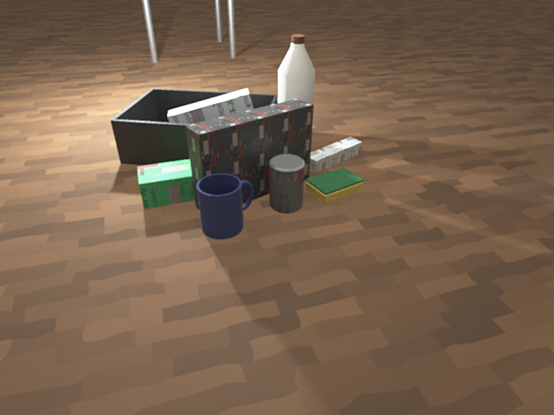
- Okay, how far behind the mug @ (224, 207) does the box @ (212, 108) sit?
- 243 millimetres.
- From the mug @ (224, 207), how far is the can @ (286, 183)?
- 146 millimetres.
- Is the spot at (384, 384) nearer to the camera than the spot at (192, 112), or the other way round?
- The spot at (384, 384).
